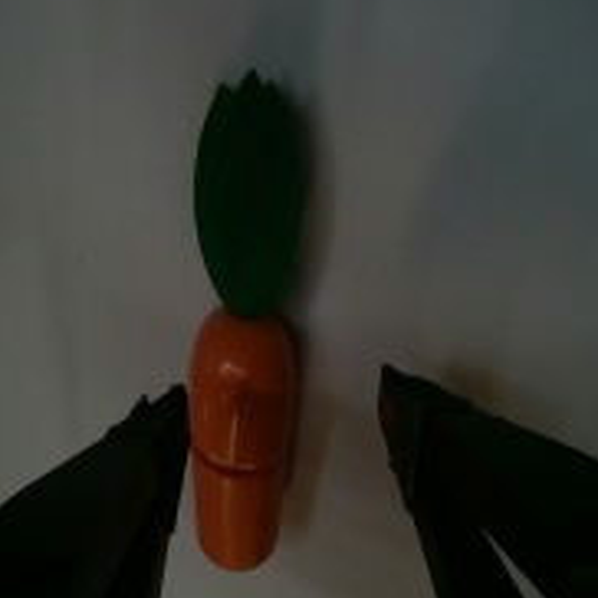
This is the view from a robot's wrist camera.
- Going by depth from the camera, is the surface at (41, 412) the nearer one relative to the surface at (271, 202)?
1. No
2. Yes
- 1
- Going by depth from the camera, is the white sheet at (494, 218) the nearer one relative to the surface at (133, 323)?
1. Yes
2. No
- 1
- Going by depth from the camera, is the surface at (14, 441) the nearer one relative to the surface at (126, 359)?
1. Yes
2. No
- 2
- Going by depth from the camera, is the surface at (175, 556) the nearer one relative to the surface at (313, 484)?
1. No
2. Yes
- 1
